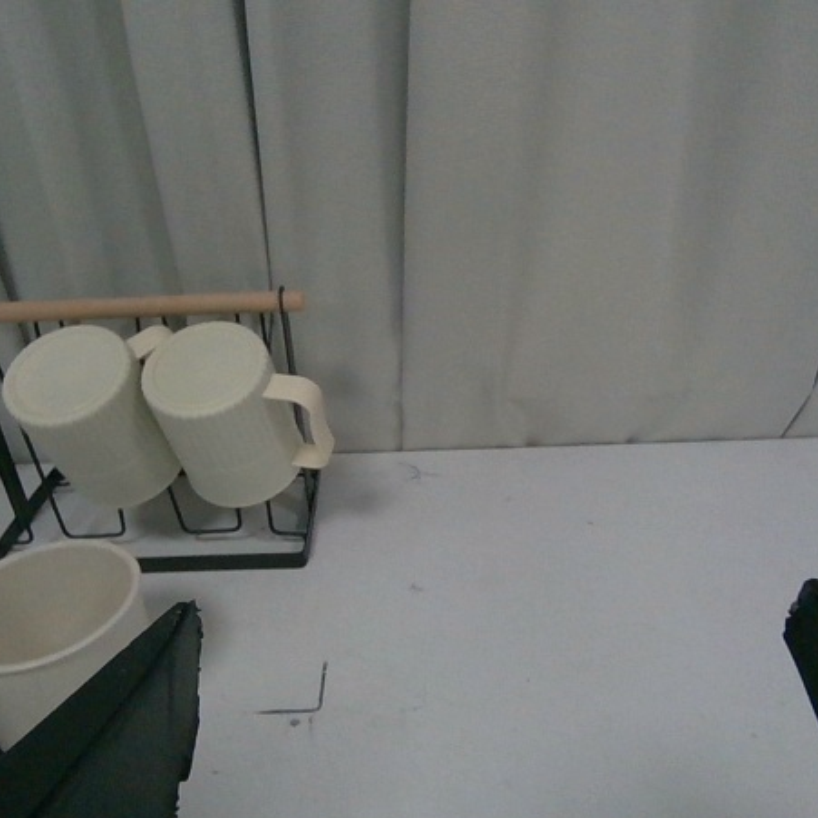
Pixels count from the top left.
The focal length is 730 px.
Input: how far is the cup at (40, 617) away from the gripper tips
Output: 0.376 metres.
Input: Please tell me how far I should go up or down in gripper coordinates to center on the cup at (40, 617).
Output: Down: 0.215 metres.
